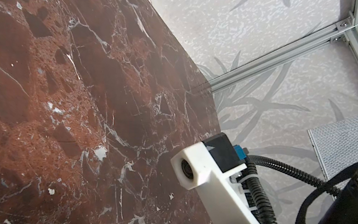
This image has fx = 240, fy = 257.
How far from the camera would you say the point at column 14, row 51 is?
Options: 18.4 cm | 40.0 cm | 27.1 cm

18.4 cm

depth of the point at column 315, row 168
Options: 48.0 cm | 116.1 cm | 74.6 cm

74.6 cm

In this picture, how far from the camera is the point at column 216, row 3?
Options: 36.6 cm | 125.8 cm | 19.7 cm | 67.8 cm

67.8 cm

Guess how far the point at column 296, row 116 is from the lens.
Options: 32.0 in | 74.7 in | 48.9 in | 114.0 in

32.0 in

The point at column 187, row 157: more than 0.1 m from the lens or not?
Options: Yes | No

Yes

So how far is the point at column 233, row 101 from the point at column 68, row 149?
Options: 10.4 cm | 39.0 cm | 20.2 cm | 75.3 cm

75.3 cm

